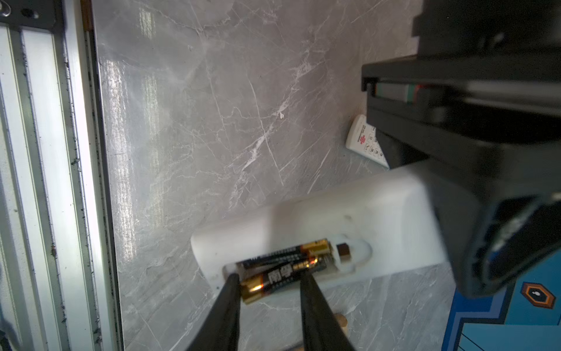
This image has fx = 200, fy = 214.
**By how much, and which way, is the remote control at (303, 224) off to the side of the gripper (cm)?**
1.4 centimeters to the right

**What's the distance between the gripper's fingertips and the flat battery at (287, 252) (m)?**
0.017 meters

